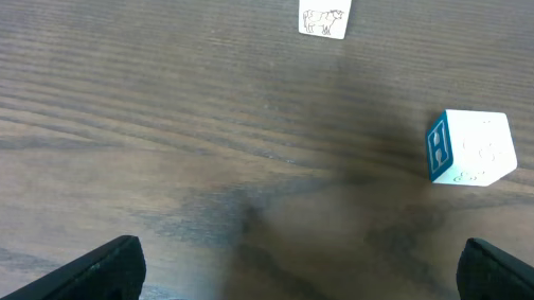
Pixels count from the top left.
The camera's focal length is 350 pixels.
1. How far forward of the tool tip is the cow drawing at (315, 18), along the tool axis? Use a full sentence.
Depth-wise, along the approach, the cow drawing at (315, 18) lies in front of the fingers by 15.3 cm.
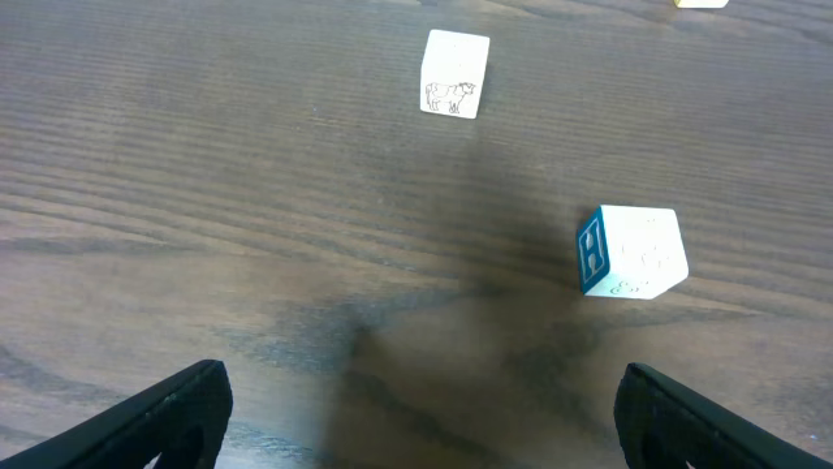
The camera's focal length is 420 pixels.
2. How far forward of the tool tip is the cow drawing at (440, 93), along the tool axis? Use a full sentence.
Depth-wise, along the approach, the cow drawing at (440, 93) lies in front of the fingers by 15.3 cm.
